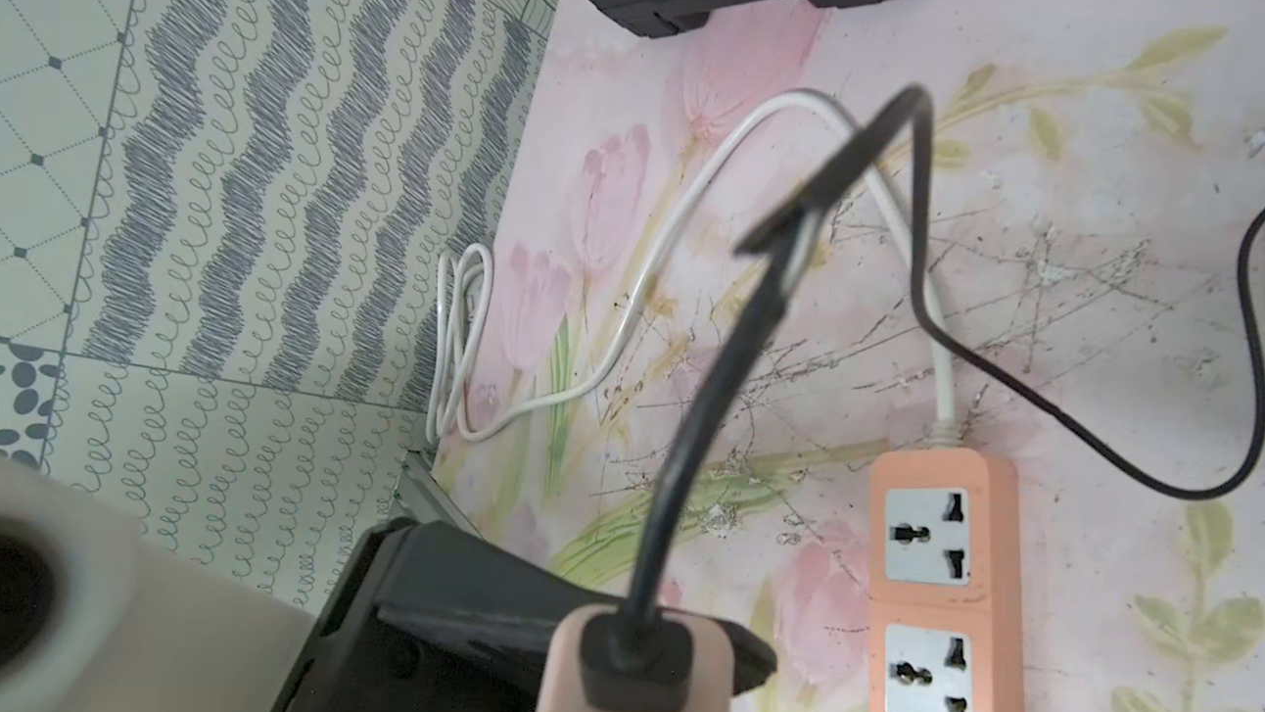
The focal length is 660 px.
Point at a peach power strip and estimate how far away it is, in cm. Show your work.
Location: (949, 612)
Edges: (869, 674), (1021, 671)
Apparent span = √((1021 - 869)² + (674 - 671)²) = 152 px
Actual span ≈ 5.5 cm
Distance from the camera = focal length × actual span / apparent span = 660 × 5.5 / 152 = 23.9 cm
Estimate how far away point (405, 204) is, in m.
0.583
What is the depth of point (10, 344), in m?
0.448
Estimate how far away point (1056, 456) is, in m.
0.255
